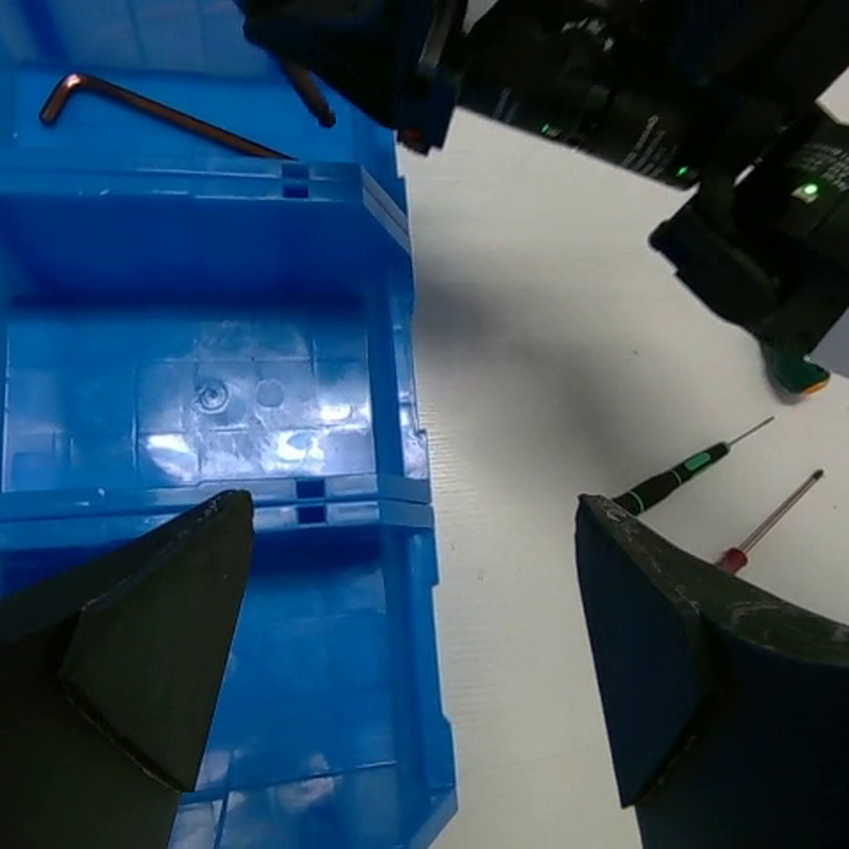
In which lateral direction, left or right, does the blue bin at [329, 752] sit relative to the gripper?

Left, judging by the image.

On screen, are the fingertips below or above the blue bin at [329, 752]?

The fingertips appear above the blue bin at [329, 752] in the frame.

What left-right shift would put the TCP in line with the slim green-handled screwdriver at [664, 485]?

Probably 0.152m to the right.

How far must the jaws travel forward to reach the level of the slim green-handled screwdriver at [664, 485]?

The slim green-handled screwdriver at [664, 485] is 0.177m ahead.

